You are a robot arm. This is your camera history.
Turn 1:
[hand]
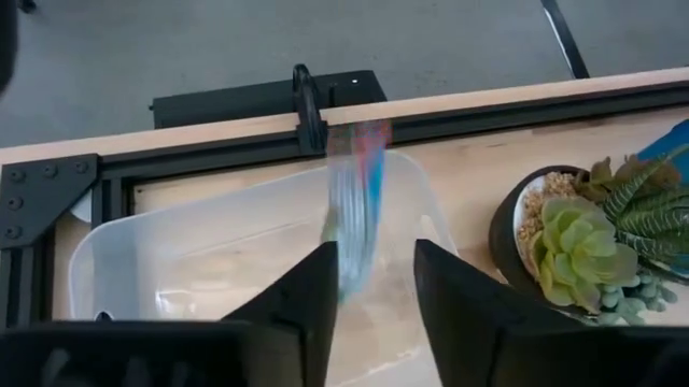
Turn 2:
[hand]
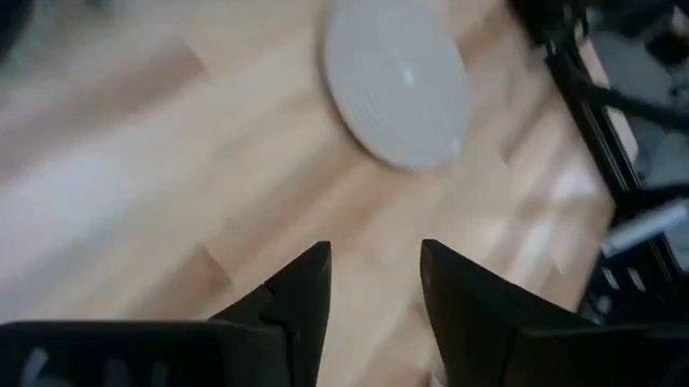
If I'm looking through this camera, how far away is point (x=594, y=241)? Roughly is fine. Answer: I'd estimate 0.55 m.
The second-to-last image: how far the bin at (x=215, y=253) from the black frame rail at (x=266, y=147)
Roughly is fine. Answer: About 0.09 m.
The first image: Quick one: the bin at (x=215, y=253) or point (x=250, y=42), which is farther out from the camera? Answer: Point (x=250, y=42), by depth.
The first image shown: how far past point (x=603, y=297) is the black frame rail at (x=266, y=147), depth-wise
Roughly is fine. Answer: Around 0.07 m, I think.
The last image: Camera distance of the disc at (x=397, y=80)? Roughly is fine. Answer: Close to 0.36 m.
